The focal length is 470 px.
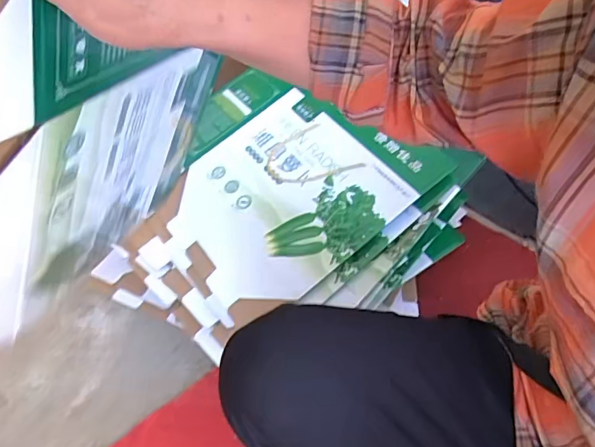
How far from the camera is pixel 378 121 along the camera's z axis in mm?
378

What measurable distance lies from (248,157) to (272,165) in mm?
53

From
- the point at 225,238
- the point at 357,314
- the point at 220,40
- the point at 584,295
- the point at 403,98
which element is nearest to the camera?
the point at 584,295

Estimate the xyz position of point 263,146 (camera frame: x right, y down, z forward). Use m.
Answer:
(-0.065, -0.148, 0.898)

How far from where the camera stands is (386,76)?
0.351 metres

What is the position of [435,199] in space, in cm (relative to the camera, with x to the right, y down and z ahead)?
(23.3, -4.2, 79.2)

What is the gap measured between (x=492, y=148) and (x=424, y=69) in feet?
0.261

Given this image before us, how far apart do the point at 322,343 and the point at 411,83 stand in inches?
8.88

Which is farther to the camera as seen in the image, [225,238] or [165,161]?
[225,238]

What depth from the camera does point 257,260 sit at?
0.788 meters

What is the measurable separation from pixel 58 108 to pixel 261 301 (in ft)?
1.453

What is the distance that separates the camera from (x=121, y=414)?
82.8 centimetres

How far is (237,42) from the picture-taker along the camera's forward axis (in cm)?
32.7

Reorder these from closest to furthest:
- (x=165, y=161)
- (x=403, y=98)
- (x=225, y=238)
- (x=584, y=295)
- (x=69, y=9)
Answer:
1. (x=584, y=295)
2. (x=69, y=9)
3. (x=403, y=98)
4. (x=165, y=161)
5. (x=225, y=238)

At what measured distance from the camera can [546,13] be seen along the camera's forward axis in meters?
0.247

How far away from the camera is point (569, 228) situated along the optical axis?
0.254 metres

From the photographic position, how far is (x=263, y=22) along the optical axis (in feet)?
1.058

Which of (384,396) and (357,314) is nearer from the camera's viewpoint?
(384,396)

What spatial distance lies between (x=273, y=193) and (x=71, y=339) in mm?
487

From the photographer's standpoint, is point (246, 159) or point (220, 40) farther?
point (246, 159)

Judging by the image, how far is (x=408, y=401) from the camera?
0.392m

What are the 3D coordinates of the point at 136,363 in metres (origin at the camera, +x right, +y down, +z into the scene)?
(-0.294, 0.254, 0.896)

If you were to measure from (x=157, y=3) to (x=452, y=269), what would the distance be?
818mm
